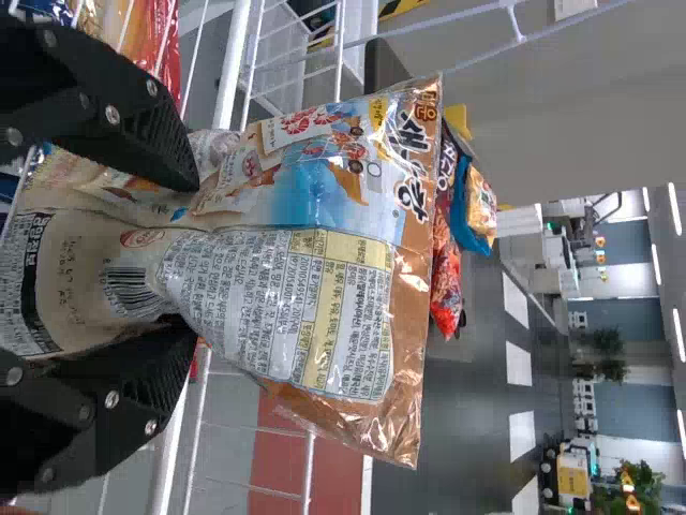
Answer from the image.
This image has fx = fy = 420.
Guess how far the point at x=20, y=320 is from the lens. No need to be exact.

The camera is 15 cm from the point at x=20, y=320.

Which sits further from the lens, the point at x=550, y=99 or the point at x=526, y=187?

I think the point at x=526, y=187.

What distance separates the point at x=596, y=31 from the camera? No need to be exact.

About 123 cm from the camera.

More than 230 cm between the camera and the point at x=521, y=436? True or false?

true

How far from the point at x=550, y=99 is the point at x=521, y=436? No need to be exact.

The distance is about 526 cm.

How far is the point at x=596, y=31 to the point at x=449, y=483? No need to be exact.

331 cm or so.

